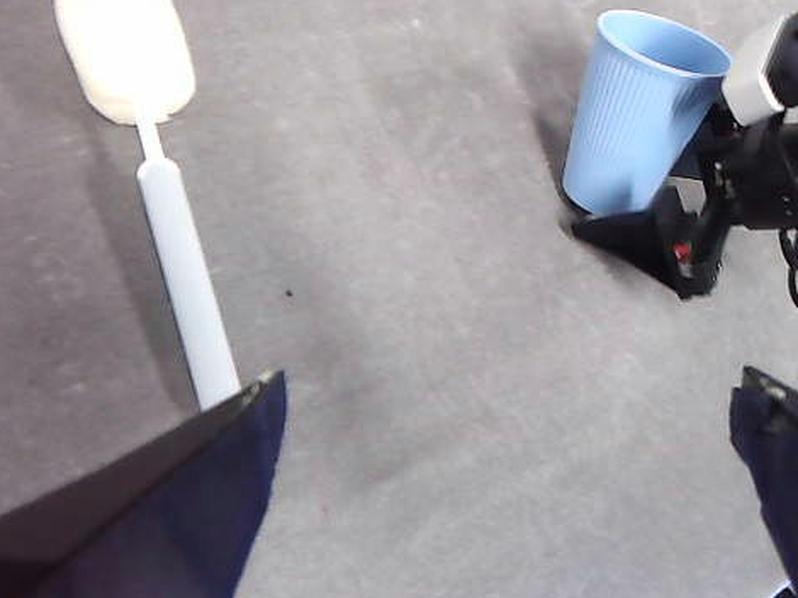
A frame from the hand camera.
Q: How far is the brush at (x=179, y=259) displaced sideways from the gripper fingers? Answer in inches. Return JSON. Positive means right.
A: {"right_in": -6.3}
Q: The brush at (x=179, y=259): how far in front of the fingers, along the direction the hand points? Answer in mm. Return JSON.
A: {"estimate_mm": 238}
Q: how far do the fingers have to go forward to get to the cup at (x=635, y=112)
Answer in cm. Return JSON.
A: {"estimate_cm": 32.3}
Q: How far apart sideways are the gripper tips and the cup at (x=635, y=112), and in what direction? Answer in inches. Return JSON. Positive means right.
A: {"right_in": 2.7}
